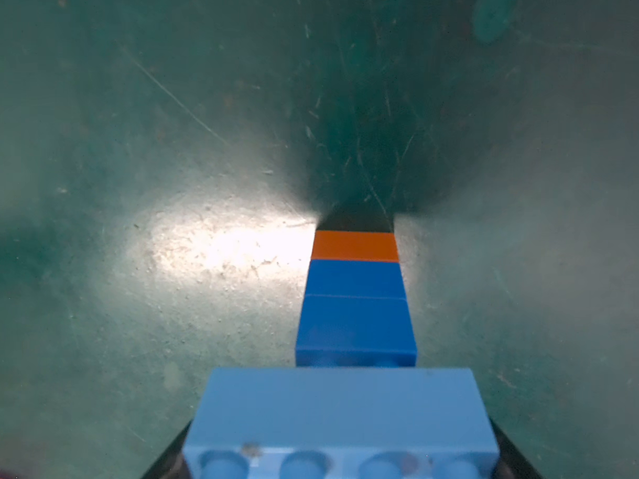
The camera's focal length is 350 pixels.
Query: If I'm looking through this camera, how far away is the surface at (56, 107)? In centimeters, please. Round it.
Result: 13 cm
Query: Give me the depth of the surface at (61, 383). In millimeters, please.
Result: 194 mm
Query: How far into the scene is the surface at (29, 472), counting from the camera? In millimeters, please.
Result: 234 mm
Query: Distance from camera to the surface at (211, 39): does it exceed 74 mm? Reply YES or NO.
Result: YES
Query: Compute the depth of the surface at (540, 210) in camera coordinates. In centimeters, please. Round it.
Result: 13 cm
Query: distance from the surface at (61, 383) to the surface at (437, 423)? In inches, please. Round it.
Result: 8 in
